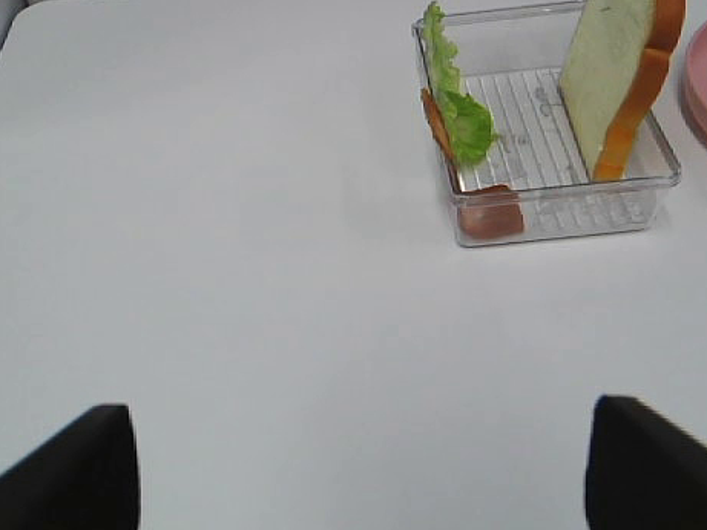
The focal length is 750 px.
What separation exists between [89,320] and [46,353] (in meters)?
0.030

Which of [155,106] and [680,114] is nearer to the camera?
[680,114]

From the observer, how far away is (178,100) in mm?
586

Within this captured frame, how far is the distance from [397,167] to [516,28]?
144 mm

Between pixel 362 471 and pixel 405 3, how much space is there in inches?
16.91

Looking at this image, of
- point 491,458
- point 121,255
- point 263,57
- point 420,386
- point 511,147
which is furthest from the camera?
point 263,57

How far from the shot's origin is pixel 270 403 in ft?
1.348

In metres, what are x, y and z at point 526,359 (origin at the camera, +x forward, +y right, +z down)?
(0.419, 0.096, 0.052)

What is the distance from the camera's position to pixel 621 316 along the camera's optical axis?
43.4 cm

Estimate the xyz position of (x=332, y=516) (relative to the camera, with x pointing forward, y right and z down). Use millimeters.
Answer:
(369, -10, 122)

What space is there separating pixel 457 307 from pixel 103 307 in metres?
0.213

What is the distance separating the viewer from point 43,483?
3.59 inches

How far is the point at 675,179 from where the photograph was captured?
0.432 meters

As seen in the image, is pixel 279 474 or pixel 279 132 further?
pixel 279 132

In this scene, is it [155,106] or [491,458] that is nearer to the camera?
[491,458]

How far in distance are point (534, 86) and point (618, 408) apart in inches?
19.52

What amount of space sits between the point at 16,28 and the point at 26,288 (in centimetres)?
30.6

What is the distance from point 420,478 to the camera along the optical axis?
379mm

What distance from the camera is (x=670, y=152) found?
44.4cm

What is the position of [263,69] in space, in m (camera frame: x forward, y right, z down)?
(0.606, -0.073, -0.157)

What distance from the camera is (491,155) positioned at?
0.526 m

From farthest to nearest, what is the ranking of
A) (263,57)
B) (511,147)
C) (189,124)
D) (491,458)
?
(263,57), (189,124), (511,147), (491,458)

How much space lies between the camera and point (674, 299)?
1.443ft
